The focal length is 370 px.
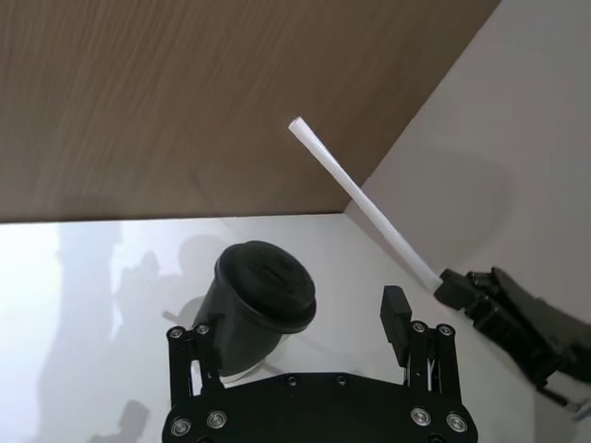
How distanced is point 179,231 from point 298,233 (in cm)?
23.5

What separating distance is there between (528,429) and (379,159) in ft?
1.809

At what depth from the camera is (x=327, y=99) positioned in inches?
20.25

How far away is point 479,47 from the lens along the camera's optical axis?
71.6cm

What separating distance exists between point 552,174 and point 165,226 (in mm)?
676

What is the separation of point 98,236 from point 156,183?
0.078m

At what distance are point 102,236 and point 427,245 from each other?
0.672 m

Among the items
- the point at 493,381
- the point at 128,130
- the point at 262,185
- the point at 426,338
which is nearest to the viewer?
the point at 426,338

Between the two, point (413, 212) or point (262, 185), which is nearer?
point (262, 185)

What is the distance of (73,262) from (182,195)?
0.139 metres

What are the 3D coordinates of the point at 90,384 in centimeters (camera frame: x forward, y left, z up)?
(24.3, 13.9, -11.4)

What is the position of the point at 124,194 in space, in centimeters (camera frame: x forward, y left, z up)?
(36.3, 17.3, 2.2)

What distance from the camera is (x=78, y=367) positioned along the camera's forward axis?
0.248 m

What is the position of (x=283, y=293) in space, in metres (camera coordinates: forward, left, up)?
(0.262, 0.009, -0.056)

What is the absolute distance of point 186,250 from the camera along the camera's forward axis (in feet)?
1.377

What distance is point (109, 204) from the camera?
0.361 meters

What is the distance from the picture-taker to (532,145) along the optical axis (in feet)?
2.230

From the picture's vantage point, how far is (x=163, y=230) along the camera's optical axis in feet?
1.400

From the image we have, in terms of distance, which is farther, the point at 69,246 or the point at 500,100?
the point at 500,100

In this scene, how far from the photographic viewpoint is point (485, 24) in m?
0.707

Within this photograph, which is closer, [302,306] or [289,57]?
[302,306]

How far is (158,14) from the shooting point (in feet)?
0.889

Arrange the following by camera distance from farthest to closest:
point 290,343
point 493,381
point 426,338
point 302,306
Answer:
point 493,381
point 290,343
point 302,306
point 426,338
